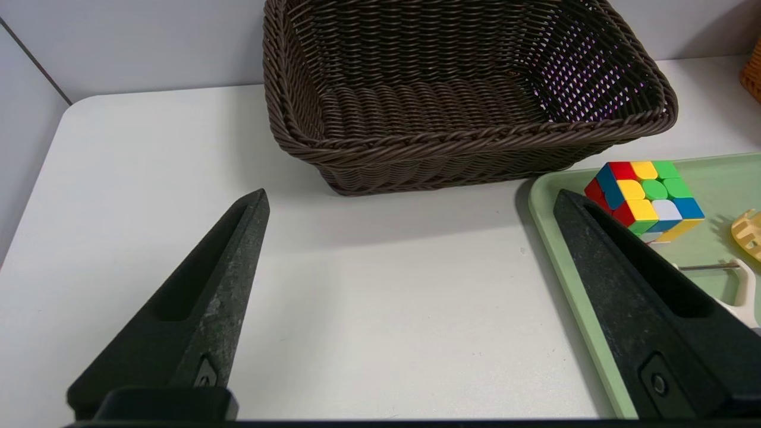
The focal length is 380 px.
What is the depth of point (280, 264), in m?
0.31
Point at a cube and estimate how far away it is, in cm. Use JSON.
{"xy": [645, 200], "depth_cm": 28.2}
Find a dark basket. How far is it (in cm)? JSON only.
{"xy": [464, 95], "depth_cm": 40.4}
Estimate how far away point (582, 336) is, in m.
0.28
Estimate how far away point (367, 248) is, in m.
0.32
